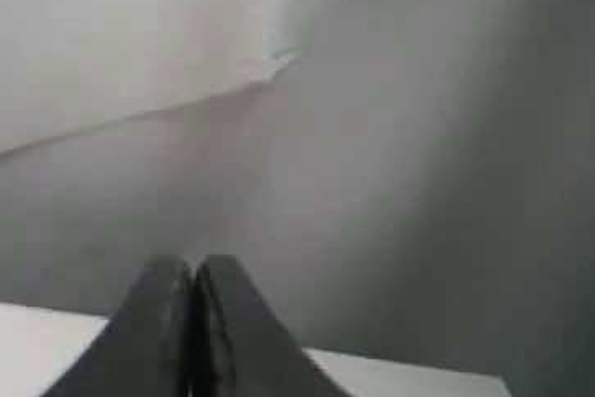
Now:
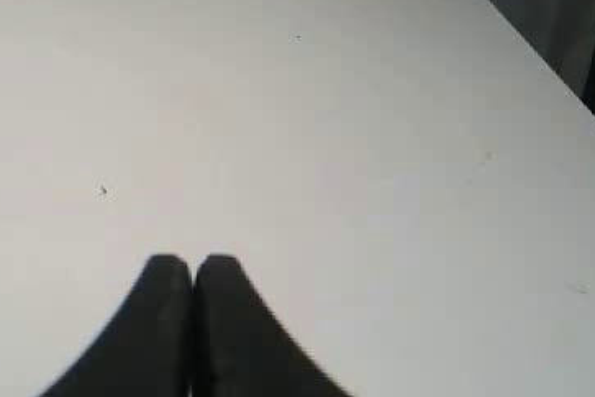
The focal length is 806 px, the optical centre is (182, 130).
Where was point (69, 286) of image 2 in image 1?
out of view
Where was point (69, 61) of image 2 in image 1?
out of view
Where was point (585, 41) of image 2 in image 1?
out of view
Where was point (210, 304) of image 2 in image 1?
on the gripper
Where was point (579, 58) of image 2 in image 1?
out of view
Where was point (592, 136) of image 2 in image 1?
out of view
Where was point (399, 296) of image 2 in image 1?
out of view
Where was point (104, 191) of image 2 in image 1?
out of view
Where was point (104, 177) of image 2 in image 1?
out of view
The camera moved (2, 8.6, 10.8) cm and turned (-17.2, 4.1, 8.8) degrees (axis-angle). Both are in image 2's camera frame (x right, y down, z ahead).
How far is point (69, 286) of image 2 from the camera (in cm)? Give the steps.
Match in image 1: out of view, so can't triangulate
Depth by eye ≈ 37.9 cm
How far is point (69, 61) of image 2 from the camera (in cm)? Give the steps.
Match in image 1: out of view, so can't triangulate
Depth by eye ≈ 56.9 cm
